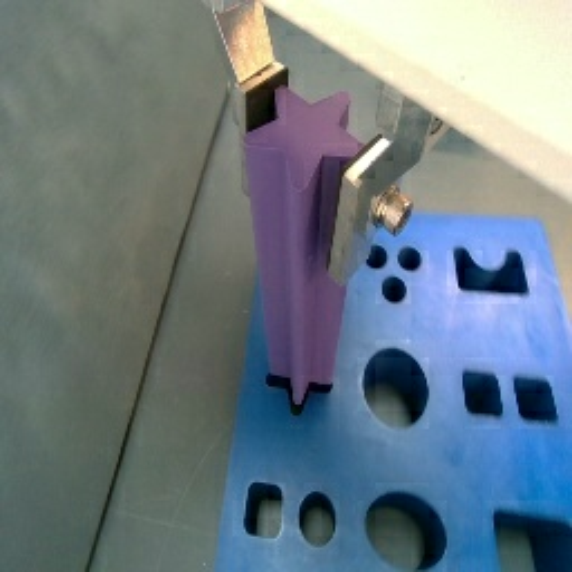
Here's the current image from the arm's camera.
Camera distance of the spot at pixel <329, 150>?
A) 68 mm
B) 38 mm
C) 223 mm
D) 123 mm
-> D) 123 mm
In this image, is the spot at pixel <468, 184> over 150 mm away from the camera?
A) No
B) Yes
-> B) Yes
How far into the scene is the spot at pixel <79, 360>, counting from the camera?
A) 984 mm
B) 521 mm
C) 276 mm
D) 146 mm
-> C) 276 mm
